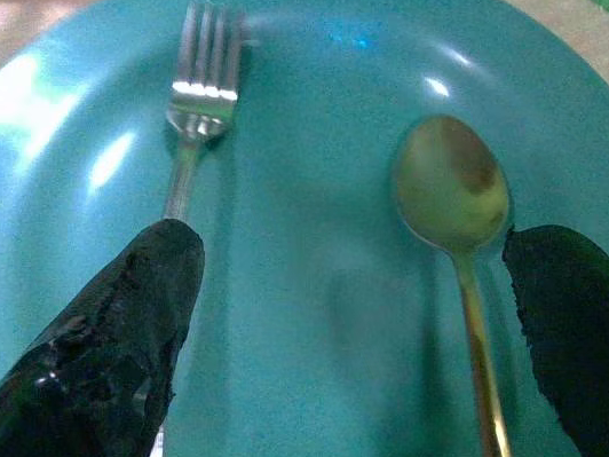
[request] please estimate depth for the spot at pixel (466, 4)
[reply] 16 cm
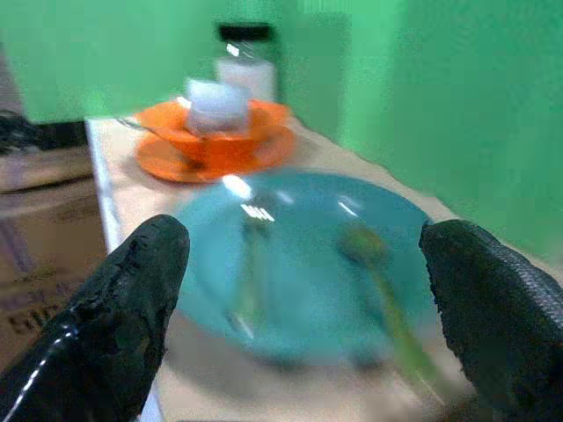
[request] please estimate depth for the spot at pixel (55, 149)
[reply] 87 cm
